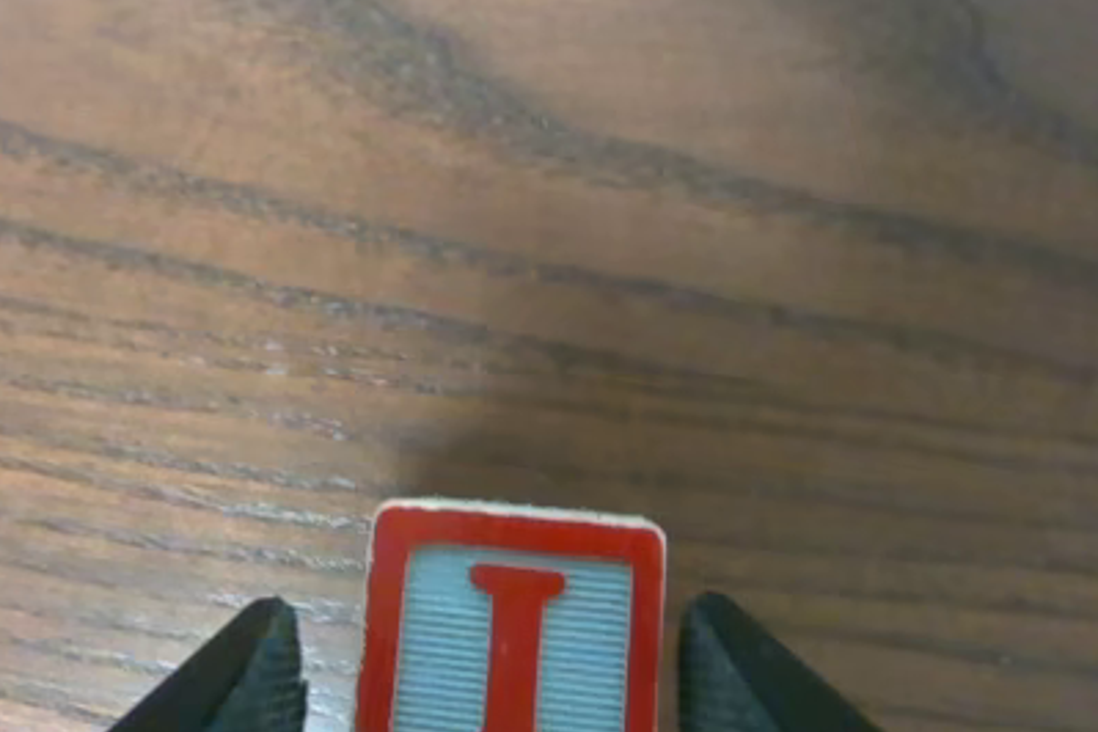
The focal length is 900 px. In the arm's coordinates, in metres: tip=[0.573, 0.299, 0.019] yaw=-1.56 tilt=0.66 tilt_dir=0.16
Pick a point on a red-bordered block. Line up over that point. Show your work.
Red-bordered block: at (515, 590)
Spot straight below the gripper: (477, 664)
Offset right in the picture ≈ 0.005 m
Offset up in the picture ≈ 0.009 m
Picture right, in the arm's axes = (cos(yaw), sin(yaw)) = (cos(-1.56), sin(-1.56)) = (0.011, -1.000)
Picture up, in the arm's axes = (-sin(yaw), cos(yaw)) = (1.000, 0.011)
Move = offset right × picture right + offset up × picture up = 0.005 × (0.011, -1.000) + 0.009 × (1.000, 0.011) = (0.009, -0.005) m
Target = tip + move = (0.573, 0.299) + (0.009, -0.005) = (0.582, 0.294) m
Length of the move = √(0.009² + (-0.005)²) = 0.010 m
Lined up before the move (within 0.02 m)? 0.010 < 0.02, so yes
